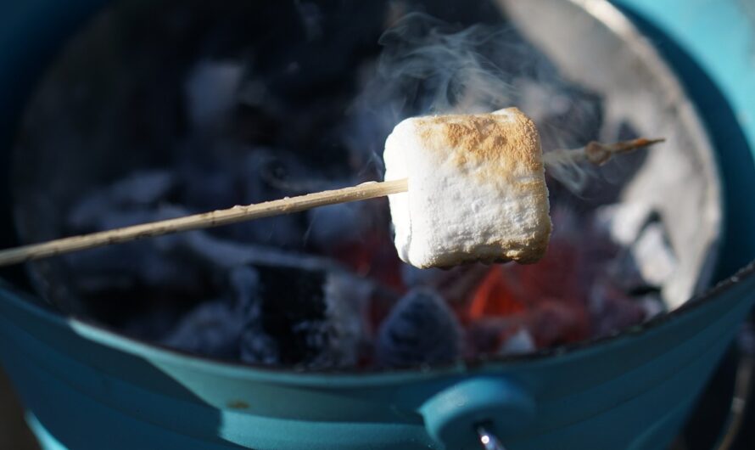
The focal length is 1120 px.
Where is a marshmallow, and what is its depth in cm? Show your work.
Location: (468, 189)
Edges: (383, 157), (550, 220)
Apparent size = sqrt((550 - 383)^2 + (220 - 157)^2) = 178 px
Physical size: about 3.6 cm
Distance = focal length * physical size / apparent size = 1120 * 3.6 / 178 = 22.7 cm
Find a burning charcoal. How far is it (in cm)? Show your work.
Location: (419, 332)
Edges: (376, 351), (455, 316)
Apparent size = sqrt((455 - 376)^2 + (351 - 316)^2) = 86 px
Physical size: about 2.3 cm
Distance = focal length * physical size / apparent size = 1120 * 2.3 / 86 = 30.0 cm
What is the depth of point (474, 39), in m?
0.308
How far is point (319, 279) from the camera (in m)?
0.303
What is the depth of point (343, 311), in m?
0.301
